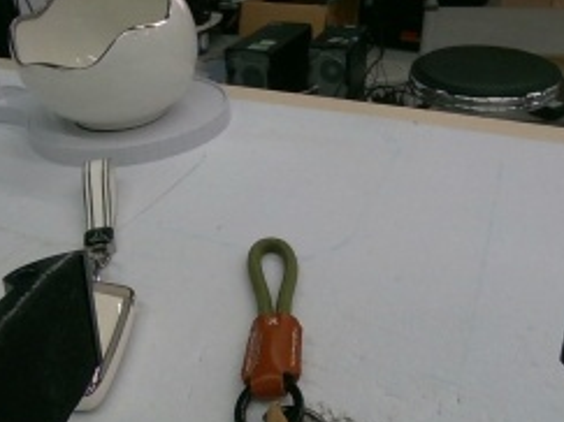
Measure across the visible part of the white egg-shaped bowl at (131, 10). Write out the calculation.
Physical size ~ 12.7 cm
Opposite edges: (24, 81), (193, 25)
Size in the image = sqrt((193 - 24)**2 + (81 - 25)**2) = 178 px
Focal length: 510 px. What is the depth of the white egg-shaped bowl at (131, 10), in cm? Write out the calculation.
Distance from the camera = focal length * physical size / size in the image = 510 * 12.7 / 178 = 36.4 cm
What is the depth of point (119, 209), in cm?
32.0
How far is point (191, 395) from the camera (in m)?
0.204
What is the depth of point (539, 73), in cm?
105.6
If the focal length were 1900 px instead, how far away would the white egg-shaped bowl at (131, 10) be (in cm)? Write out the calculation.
Distance from the camera = focal length * physical size / size in the image = 1900 * 12.7 / 178 = 135.6 cm
